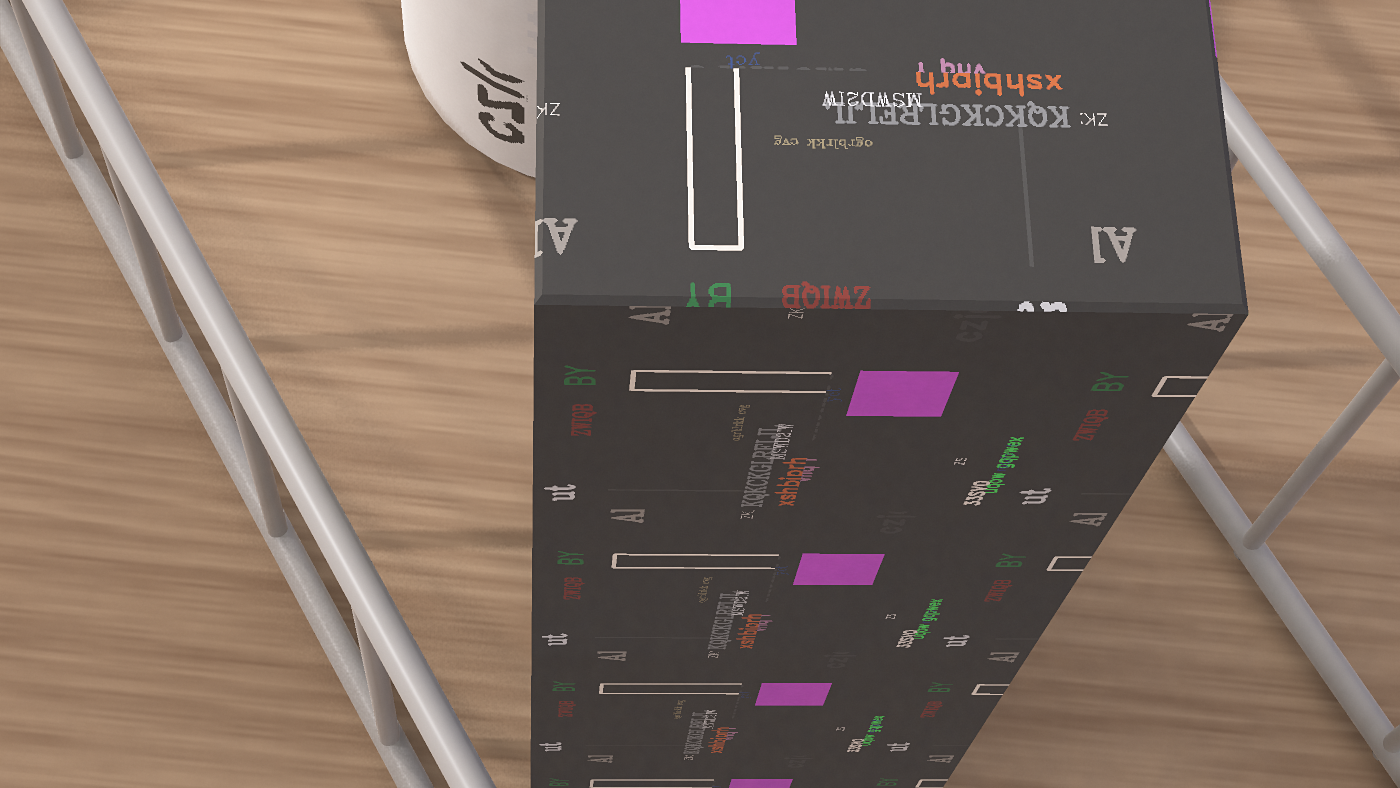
Along the camera's viewing axis, pixel (688, 777) is 41.4 cm out.
The scene depth at pixel (446, 5) is 44.0 cm.
Between pixel (1238, 116) and pixel (553, 505), the one more in the foreground is pixel (553, 505).
Comparing pixel (1106, 16) and pixel (340, 638), the smaller distance from the camera belongs to pixel (1106, 16).
From where the picture was taken, pixel (1048, 6) is about 25.7 cm away.
As the crow flies, pixel (1238, 116) to pixel (688, 777) is 14.7 cm.
